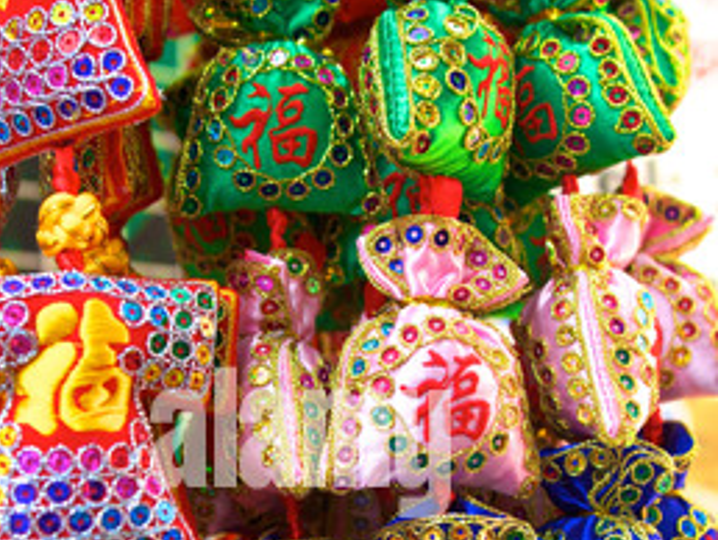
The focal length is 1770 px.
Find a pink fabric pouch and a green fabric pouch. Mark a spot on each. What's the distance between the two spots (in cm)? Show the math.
Pink fabric pouch: at (432, 368), depth ≈ 45.4 cm
Green fabric pouch: at (438, 59), depth ≈ 45.9 cm
Gap in the image plane ≈ 8.0 cm
Depth gap = 45.9 - 45.4 = 0.5 cm
Distance = sqrt(gap in the image plane^2 + depth gap^2) = sqrt(8.0^2 + 0.5^2) = 8.0 cm
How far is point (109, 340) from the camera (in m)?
0.436
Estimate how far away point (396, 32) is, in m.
0.463
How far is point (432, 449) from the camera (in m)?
0.455
